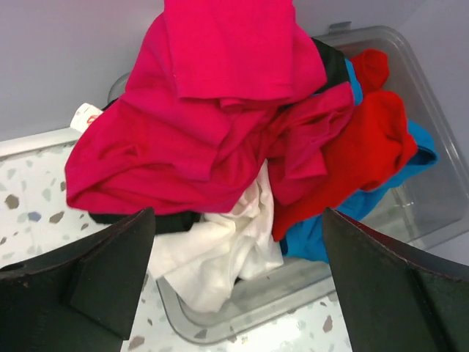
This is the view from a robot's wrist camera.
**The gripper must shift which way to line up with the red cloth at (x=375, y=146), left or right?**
For the red cloth at (x=375, y=146), it's right.

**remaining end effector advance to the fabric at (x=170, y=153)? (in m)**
It's 0.099 m.

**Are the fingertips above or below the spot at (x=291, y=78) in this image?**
In the image, the fingertips are below the spot at (x=291, y=78).

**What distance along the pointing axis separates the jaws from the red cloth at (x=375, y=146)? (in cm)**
11.0 cm.

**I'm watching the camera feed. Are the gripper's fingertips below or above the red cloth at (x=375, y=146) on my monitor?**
In the camera image, the gripper's fingertips are below the red cloth at (x=375, y=146).

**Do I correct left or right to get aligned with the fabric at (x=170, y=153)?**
I'm going with left.

